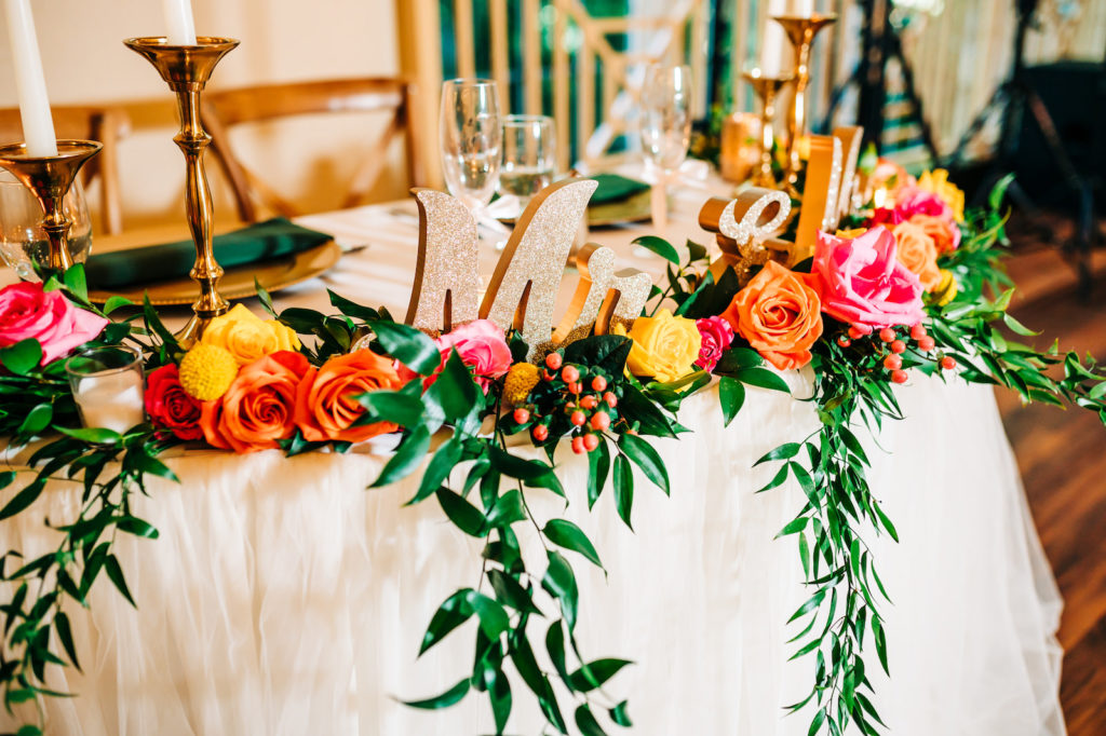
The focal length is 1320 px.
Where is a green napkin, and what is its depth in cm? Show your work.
Position in the image: (185, 254)
Edges: (88, 275), (328, 235)
Size in pixels = √((328 − 88)² + (275 − 235)²) = 243 px
True size ≈ 26.0 cm
Depth = focal length × true size ÷ size in pixels = 1320 × 26.0 ÷ 243 = 141.2 cm
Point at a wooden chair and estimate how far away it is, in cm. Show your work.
Position in the image: (309, 104)
Edges: (212, 141), (413, 120)
Size in pixels = √((413 − 212)² + (141 − 120)²) = 202 px
True size ≈ 33.1 cm
Depth = focal length × true size ÷ size in pixels = 1320 × 33.1 ÷ 202 = 216.3 cm
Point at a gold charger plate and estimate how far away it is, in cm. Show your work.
Position in the image: (237, 277)
Edges: (93, 302), (340, 256)
Size in pixels = √((340 − 93)² + (302 − 256)²) = 251 px
True size ≈ 27.1 cm
Depth = focal length × true size ÷ size in pixels = 1320 × 27.1 ÷ 251 = 142.5 cm
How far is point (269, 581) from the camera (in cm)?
108.2
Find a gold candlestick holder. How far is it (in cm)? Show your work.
Position in the image: (193, 145)
Edges: (183, 48), (202, 332)
Size in pixels = √((202 − 183)² + (332 − 48)²) = 285 px
True size ≈ 25.4 cm
Depth = focal length × true size ÷ size in pixels = 1320 × 25.4 ÷ 285 = 117.6 cm
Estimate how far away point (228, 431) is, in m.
1.05
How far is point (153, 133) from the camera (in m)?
2.46
